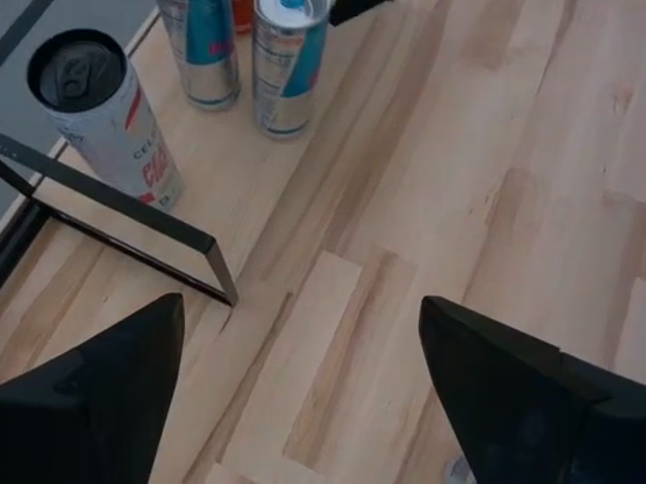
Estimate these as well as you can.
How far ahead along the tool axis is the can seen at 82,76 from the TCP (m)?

About 0.157 m.

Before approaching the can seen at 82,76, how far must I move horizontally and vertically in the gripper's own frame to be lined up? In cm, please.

Go 11.5 cm to the left and 5.9 cm up.

